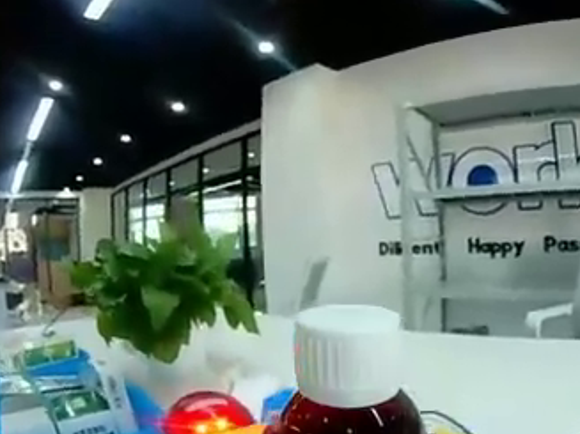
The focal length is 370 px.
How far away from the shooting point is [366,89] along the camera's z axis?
3.020 metres

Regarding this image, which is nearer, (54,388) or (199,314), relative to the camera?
(54,388)

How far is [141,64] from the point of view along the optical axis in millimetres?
3382

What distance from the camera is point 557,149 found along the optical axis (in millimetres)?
1938

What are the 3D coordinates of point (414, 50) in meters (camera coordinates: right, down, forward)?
(0.941, -1.381, 2.724)

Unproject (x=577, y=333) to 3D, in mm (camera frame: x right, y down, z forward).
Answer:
(1174, 474, 1165)

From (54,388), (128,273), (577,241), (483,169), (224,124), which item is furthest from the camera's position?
(224,124)

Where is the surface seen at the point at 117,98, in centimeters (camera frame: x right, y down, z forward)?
(-209.5, -142.3, 400.4)

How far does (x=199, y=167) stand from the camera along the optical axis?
541.0 centimetres

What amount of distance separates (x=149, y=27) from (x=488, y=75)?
8.978ft

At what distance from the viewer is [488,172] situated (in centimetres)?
228.0

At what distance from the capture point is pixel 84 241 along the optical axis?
20.274ft

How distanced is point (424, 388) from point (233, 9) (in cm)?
296.5

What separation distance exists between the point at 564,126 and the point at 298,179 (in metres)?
2.181

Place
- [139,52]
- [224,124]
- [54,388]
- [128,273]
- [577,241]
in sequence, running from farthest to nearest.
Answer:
[224,124] → [139,52] → [577,241] → [128,273] → [54,388]

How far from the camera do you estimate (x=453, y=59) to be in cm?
248.3

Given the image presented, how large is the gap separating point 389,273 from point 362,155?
98.9cm

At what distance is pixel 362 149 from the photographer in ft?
9.880

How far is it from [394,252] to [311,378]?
2.820 m

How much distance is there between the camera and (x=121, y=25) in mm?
2684

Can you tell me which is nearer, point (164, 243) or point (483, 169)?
point (164, 243)

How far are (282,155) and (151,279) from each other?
289.0 centimetres

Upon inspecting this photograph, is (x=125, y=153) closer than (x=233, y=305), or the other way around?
(x=233, y=305)
